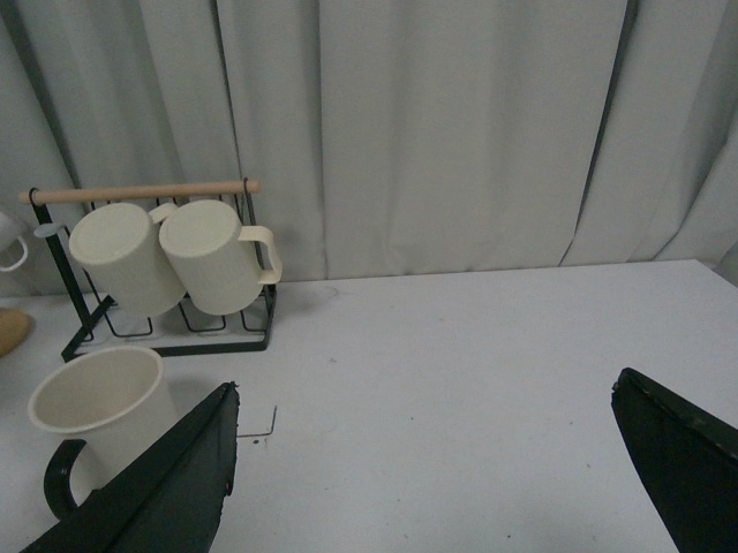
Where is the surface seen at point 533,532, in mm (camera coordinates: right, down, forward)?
(120, 184, 333)

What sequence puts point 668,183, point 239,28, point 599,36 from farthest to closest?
1. point 668,183
2. point 599,36
3. point 239,28

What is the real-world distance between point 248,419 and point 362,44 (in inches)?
15.05

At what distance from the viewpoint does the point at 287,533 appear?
0.336m

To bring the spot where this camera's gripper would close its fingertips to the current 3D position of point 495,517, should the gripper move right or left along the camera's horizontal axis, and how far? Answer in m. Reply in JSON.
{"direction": "right", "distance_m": 0.087}

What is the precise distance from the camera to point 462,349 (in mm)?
516

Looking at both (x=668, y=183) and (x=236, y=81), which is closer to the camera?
(x=236, y=81)

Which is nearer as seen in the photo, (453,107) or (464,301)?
(453,107)

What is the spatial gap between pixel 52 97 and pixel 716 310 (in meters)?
0.811

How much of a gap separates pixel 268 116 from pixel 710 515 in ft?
1.633

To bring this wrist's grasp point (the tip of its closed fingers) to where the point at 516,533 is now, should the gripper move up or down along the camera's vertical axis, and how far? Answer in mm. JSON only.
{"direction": "down", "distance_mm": 162}

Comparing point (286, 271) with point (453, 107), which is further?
point (286, 271)

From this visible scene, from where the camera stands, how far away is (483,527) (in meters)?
0.338

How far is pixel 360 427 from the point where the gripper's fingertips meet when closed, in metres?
0.341

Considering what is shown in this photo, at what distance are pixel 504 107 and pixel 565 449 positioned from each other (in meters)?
0.359

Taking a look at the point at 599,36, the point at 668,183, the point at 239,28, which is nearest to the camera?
the point at 239,28

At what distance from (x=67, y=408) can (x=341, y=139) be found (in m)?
0.363

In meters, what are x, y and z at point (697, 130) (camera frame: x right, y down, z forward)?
(0.399, -0.185, 0.554)

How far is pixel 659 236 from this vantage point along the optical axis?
2.127ft

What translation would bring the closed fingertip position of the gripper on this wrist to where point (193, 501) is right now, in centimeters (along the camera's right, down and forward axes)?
(-3.8, 1.5, -2.2)

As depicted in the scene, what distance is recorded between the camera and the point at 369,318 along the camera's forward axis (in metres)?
0.569

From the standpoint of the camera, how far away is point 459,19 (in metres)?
0.454

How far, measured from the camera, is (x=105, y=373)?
0.386m

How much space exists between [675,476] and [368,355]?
434mm

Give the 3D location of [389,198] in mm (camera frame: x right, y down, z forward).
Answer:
(24, -102, 563)

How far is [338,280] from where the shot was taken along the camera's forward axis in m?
0.649

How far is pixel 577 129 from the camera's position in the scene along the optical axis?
0.530 m
